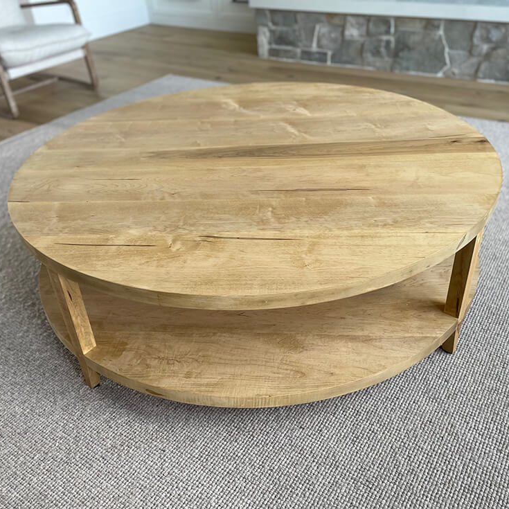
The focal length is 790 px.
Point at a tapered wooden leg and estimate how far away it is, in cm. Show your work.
Location: (75, 323)
Opposite edges: (60, 274), (95, 386)
Size in pixels = √((95 - 60)² + (386 - 274)²) = 117 px
Real size ≈ 27.3 cm
Distance = focal length × real size / size in pixels = 790 × 27.3 / 117 = 184.3 cm
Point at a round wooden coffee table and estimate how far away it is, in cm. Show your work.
Location: (257, 239)
Opposite edges: (36, 253), (486, 218)
Size in pixels = √((486 - 36)² + (253 - 218)²) = 451 px
Real size ≈ 107.1 cm
Distance = focal length × real size / size in pixels = 790 × 107.1 / 451 = 187.6 cm
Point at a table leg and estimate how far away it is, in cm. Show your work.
Location: (461, 287)
Opposite edges: (449, 352), (478, 234)
Size in pixels = √((478 - 449)² + (352 - 234)²) = 122 px
Real size ≈ 28.8 cm
Distance = focal length × real size / size in pixels = 790 × 28.8 / 122 = 186.5 cm
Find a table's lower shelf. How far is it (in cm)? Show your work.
Location: (264, 345)
Opposite edges: (70, 348), (455, 327)
Size in pixels = √((455 - 70)² + (348 - 327)²) = 386 px
Real size ≈ 91.3 cm
Distance = focal length × real size / size in pixels = 790 × 91.3 / 386 = 186.9 cm
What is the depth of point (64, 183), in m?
1.987
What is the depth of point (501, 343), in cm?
201.8
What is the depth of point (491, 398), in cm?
187.3
